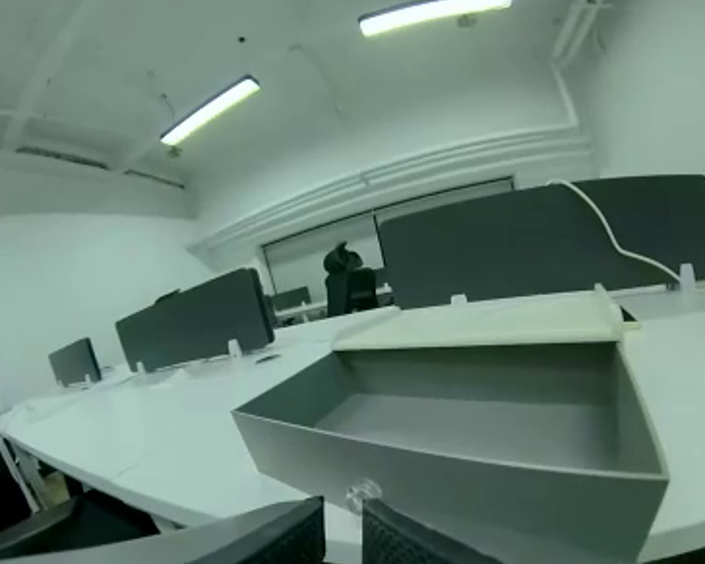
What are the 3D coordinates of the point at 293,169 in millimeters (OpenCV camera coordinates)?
(-729, -1452, 3718)

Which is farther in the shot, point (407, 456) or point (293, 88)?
point (293, 88)

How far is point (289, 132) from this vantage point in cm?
369.1

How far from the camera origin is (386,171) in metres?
3.187

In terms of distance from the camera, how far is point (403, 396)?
264mm

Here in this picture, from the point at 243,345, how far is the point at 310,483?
74.8cm

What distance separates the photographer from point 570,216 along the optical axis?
1.764 feet

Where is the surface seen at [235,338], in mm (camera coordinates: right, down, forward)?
(-359, 162, 839)

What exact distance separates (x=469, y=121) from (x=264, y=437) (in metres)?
3.770

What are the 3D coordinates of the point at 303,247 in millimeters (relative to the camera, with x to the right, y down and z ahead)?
(-696, -509, 4204)

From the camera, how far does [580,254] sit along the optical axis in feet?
1.762

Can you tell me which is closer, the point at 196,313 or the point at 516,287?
the point at 516,287

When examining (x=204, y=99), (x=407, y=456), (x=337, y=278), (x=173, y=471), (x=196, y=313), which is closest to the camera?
(x=407, y=456)

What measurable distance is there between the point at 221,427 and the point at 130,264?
367.9 cm

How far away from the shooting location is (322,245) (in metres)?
4.120

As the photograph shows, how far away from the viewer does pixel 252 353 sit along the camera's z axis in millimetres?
831

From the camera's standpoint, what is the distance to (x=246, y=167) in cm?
389.4

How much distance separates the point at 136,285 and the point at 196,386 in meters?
3.269

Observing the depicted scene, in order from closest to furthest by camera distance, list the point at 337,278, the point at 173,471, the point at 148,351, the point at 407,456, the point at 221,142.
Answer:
the point at 407,456
the point at 173,471
the point at 148,351
the point at 337,278
the point at 221,142

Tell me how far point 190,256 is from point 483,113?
4082 mm

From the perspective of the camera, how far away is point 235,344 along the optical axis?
829 millimetres

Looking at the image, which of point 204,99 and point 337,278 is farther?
point 204,99

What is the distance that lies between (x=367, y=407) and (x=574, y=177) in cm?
395.7
